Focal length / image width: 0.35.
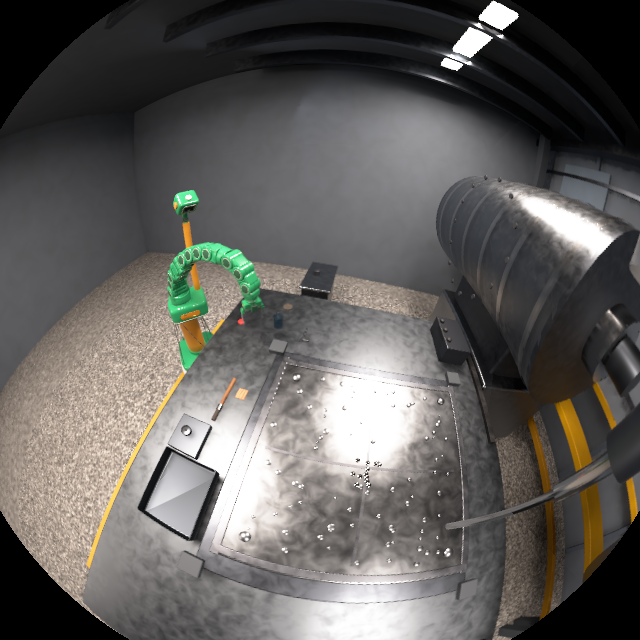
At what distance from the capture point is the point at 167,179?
3106 millimetres

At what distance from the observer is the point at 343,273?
3.821 meters

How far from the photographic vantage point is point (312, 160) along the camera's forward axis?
2.737m

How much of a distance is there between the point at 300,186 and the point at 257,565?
384.3cm

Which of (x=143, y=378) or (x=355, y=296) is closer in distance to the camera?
(x=143, y=378)

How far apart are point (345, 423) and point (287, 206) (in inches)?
132.80

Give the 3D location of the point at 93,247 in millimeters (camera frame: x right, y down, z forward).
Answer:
(-4495, -1439, 2648)

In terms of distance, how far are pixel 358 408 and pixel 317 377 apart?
222 mm

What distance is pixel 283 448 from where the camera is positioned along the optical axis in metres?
0.683

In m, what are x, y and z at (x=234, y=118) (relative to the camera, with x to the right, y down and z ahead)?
(-1.365, -3.217, 2.368)

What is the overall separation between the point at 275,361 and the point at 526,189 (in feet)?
6.687

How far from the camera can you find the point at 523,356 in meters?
0.828

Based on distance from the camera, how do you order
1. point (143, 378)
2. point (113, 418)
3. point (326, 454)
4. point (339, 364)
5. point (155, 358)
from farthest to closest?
point (155, 358), point (143, 378), point (113, 418), point (339, 364), point (326, 454)

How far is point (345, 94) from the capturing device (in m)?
1.994

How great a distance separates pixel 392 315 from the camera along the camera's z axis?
1682mm

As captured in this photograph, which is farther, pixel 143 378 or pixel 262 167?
pixel 262 167

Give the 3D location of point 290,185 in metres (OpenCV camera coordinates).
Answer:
(-0.457, -2.086, 3.032)

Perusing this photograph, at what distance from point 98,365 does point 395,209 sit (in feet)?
15.092

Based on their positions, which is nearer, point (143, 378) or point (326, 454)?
point (326, 454)

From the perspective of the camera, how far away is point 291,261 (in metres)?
3.863

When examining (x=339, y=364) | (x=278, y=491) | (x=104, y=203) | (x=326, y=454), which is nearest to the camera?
(x=278, y=491)

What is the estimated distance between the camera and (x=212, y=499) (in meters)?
0.614

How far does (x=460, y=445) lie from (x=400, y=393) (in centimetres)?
36.2
